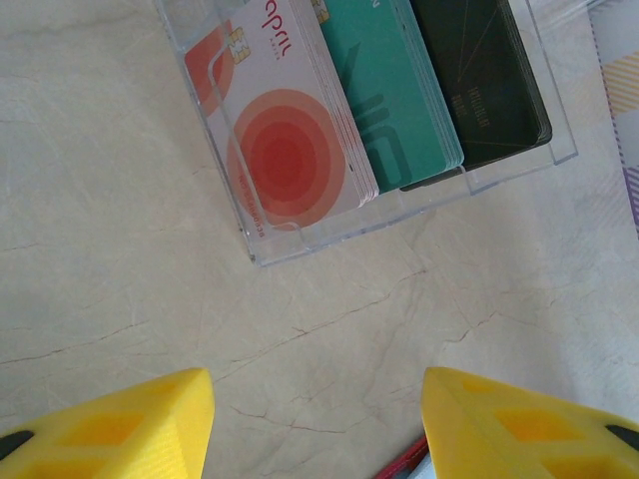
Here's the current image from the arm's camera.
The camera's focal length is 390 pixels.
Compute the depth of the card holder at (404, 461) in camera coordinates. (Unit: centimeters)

Depth: 19.9 cm.

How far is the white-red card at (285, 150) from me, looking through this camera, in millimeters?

150 mm from the camera.

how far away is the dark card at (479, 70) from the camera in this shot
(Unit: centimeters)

Close to 14.0 cm.

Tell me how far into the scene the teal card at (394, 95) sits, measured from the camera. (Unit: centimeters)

Estimated at 14.2 cm.

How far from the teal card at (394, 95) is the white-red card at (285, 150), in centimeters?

roughly 4.5 cm

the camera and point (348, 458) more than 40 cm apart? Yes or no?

No

